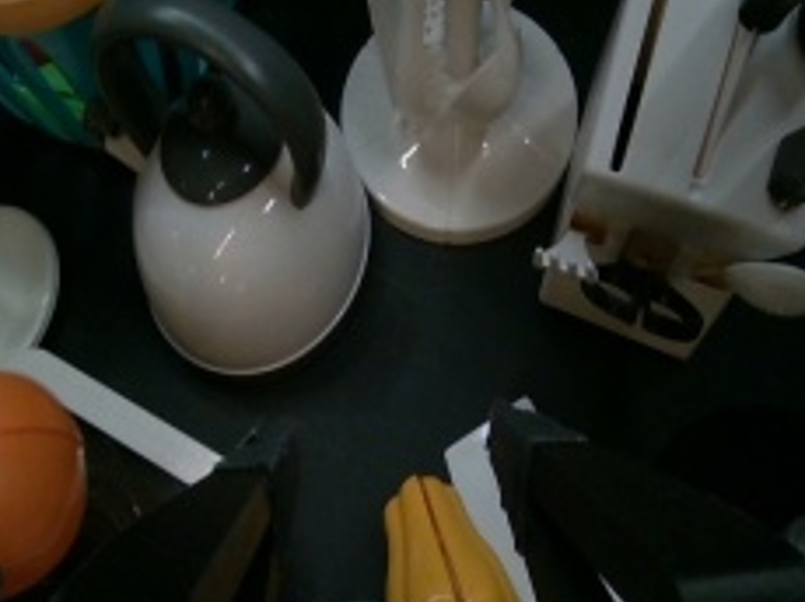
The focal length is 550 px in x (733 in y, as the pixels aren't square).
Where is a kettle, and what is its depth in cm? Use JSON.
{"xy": [253, 218], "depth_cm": 23.0}
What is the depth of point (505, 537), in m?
0.23
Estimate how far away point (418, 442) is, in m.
0.25
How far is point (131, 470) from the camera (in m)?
0.23
